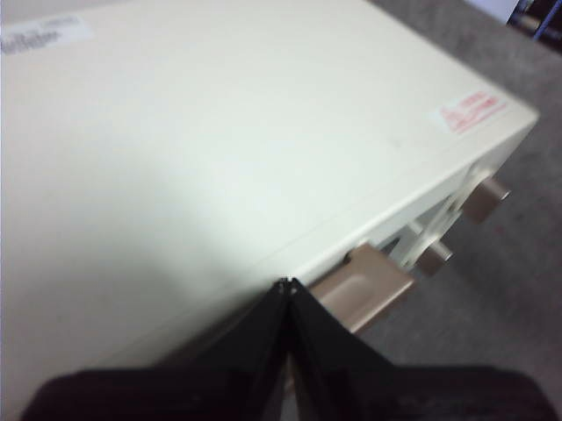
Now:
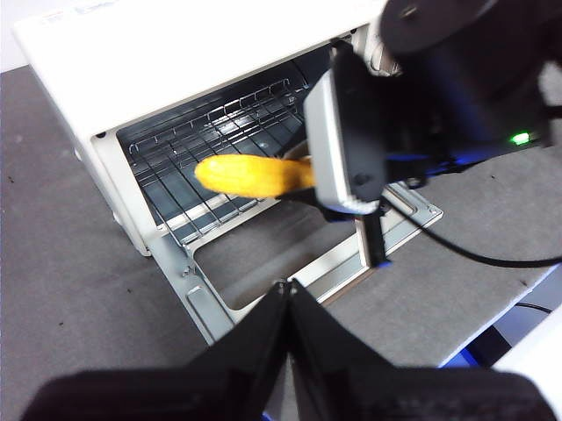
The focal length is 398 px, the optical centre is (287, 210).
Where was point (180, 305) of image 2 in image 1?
out of view
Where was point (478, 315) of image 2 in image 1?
out of view
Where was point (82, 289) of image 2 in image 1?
out of view
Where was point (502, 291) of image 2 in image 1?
out of view
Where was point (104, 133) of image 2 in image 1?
out of view
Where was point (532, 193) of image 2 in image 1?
out of view
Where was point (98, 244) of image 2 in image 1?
out of view
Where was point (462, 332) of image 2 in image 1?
out of view
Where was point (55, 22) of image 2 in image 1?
out of view
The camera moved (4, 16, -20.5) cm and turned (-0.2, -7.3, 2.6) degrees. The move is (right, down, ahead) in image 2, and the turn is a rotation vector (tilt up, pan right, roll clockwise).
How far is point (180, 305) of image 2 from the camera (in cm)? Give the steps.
In image 1: out of view, so can't triangulate
Depth ≈ 43.0 cm
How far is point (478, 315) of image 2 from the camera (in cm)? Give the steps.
In image 1: out of view, so can't triangulate
Depth ≈ 42.2 cm
